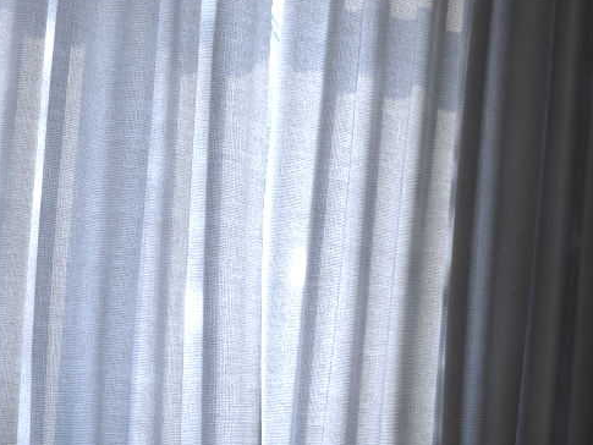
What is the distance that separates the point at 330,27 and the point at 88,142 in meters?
0.60

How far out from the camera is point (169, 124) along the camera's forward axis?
7.89 feet

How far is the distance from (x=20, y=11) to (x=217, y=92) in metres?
0.42

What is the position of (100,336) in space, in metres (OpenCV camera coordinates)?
(-0.41, 0.24, 2.34)

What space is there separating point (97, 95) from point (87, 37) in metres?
0.12

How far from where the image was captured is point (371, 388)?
2.48 meters

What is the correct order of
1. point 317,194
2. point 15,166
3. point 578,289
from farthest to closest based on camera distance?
1. point 578,289
2. point 317,194
3. point 15,166

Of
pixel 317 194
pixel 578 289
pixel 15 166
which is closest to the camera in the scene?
pixel 15 166

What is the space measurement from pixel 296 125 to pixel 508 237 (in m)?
0.59

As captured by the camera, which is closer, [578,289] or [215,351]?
[215,351]

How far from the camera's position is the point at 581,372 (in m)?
2.63

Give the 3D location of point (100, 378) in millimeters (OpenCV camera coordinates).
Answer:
(-410, 330, 2320)

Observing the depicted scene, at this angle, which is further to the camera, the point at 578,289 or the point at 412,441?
the point at 578,289

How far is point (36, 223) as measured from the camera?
235cm

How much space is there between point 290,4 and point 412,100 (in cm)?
36

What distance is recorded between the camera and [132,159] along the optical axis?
93.0 inches

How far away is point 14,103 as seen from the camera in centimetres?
233

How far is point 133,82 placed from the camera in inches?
93.8

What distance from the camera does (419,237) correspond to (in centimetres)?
256

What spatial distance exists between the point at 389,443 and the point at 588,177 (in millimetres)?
835

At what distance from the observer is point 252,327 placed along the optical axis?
2.44 metres

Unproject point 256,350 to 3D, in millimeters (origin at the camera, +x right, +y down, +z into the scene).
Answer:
(-90, 286, 2437)

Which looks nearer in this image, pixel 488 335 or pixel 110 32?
pixel 110 32
